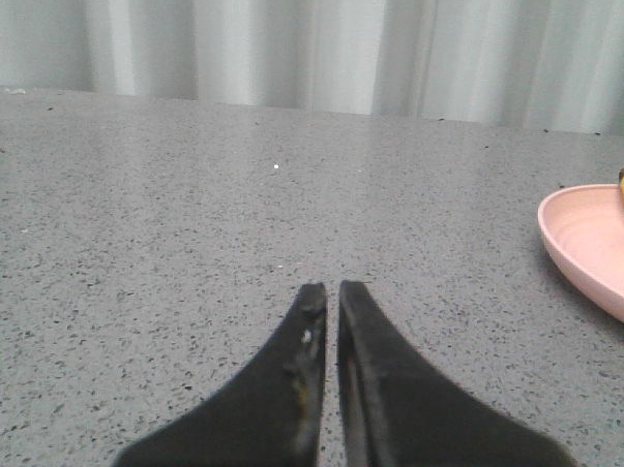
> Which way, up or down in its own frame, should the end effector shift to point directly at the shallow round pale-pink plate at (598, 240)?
down
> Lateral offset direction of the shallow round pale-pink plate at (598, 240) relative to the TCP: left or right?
right
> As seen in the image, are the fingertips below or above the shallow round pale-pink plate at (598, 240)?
below
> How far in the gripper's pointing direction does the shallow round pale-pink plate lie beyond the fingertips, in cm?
22.4
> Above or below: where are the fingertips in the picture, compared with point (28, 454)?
above
